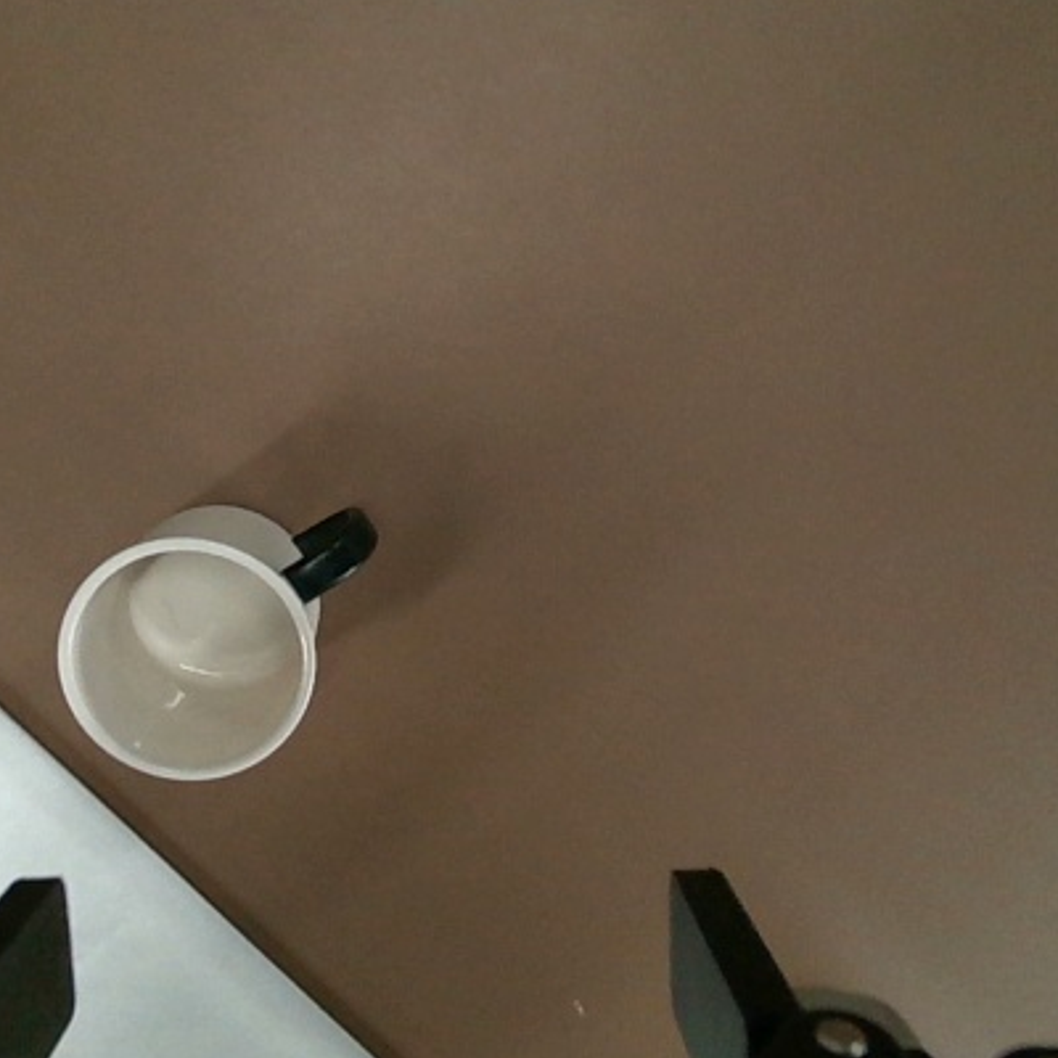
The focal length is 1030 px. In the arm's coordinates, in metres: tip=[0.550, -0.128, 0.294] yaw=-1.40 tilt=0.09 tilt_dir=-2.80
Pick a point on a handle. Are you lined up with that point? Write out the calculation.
Handle: at (337, 546)
Spot straight below the gripper: (399, 516)
Error right in the image ≈ -0.025 m
Error up in the image ≈ -0.001 m
Image right, in the arm's axes = (cos(yaw), sin(yaw)) = (cos(-1.40), sin(-1.40)) = (0.170, -0.985)
Image up, in the arm's axes = (-sin(yaw), cos(yaw)) = (0.985, 0.170)
Move = error right * image right + error up * image up = -0.025 * (0.170, -0.985) + (-0.001) * (0.985, 0.170) = (-0.005, 0.024) m
Goal = tip + move = (0.550, -0.128) + (-0.005, 0.024) = (0.545, -0.104) m
Length of the move = sqrt((-0.005)^2 + 0.024^2) = 0.025 m
Lined up (within 0.02 m)? 0.025 >= 0.02, so no
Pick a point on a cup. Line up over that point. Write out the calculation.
Cup: at (189, 633)
Spot straight below the gripper: (399, 516)
Error right in the image ≈ -0.097 m
Error up in the image ≈ -0.053 m
Image right, in the arm's axes = (cos(yaw), sin(yaw)) = (cos(-1.40), sin(-1.40)) = (0.170, -0.985)
Image up, in the arm's axes = (-sin(yaw), cos(yaw)) = (0.985, 0.170)
Move = error right * image right + error up * image up = -0.097 * (0.170, -0.985) + (-0.053) * (0.985, 0.170) = (-0.069, 0.087) m
Goal = tip + move = (0.550, -0.128) + (-0.069, 0.087) = (0.481, -0.041) m
Length of the move = sqrt((-0.069)^2 + 0.087^2) = 0.111 m
Already lined up (within 0.02 m)? 0.111 >= 0.02, so no
